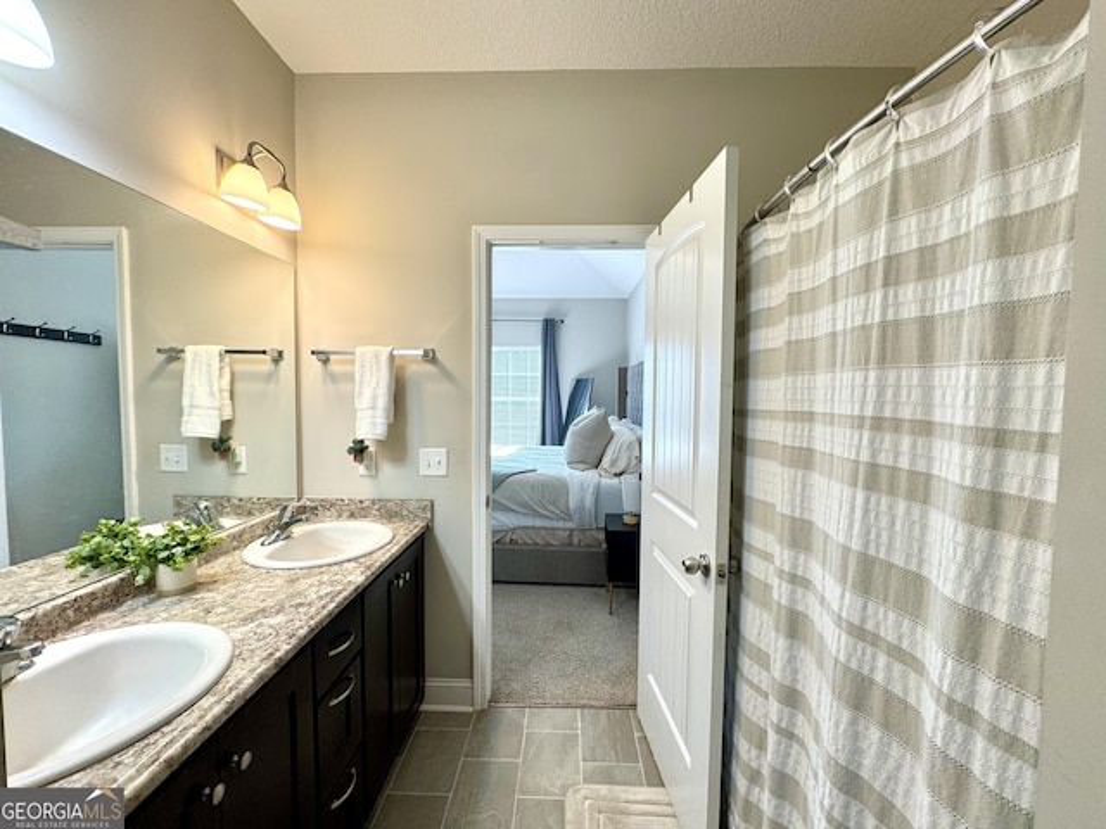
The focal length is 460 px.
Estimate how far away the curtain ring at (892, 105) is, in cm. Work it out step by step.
Edge pixels: (892, 89), (892, 121)
Physical size: about 5.9 cm
Size in the image = 121 - 89 = 32 px
Depth = focal length * physical size / size in the image = 460 * 5.9 / 32 = 84.8 cm
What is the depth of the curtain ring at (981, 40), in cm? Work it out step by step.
Edge pixels: (981, 21), (987, 55)
Physical size: about 5.0 cm
Size in the image = sqrt((987 - 981)^2 + (55 - 21)^2) = 35 px
Depth = focal length * physical size / size in the image = 460 * 5.0 / 35 = 65.7 cm
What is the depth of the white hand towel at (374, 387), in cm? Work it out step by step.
Edge pixels: (374, 345), (374, 440)
Physical size: about 39.1 cm
Size in the image = 440 - 345 = 95 px
Depth = focal length * physical size / size in the image = 460 * 39.1 / 95 = 189.3 cm
